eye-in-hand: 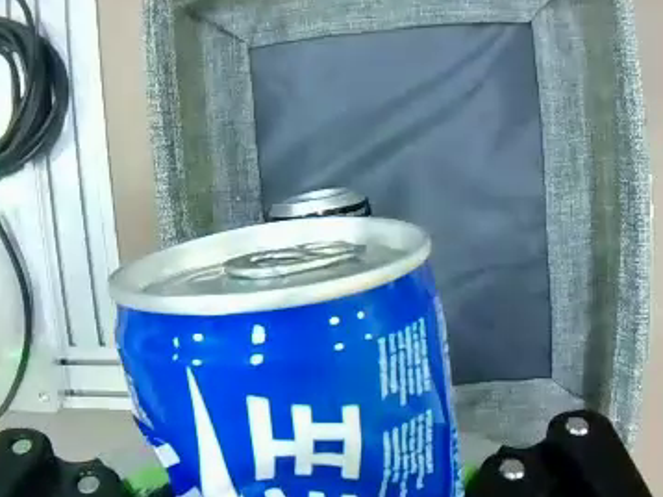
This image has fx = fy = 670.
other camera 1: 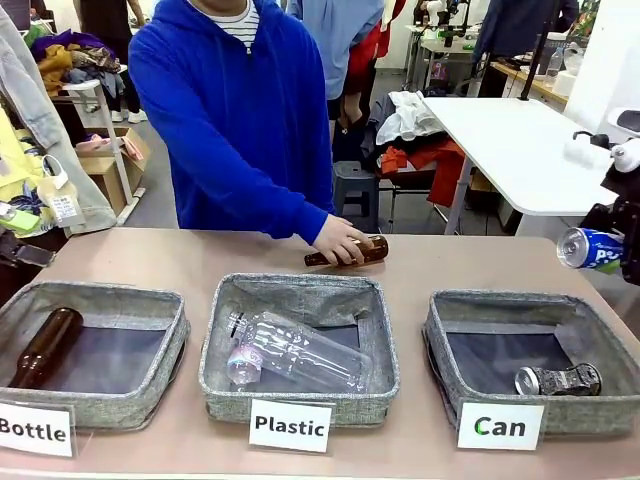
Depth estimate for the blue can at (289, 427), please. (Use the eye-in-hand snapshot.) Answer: Approximately 9.2cm
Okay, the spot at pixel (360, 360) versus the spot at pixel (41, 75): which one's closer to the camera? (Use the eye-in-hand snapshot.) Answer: The spot at pixel (360, 360)
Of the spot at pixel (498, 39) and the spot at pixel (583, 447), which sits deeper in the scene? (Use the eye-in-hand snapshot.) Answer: The spot at pixel (498, 39)
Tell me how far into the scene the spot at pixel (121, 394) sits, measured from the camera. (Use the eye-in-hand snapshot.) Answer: Approximately 56.4cm
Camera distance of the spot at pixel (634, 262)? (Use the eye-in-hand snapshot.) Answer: Approximately 28.5cm
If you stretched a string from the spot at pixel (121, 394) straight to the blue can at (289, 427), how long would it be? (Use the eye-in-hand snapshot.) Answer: Approximately 51.6cm
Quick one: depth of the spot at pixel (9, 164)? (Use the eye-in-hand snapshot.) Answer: Approximately 50.9cm
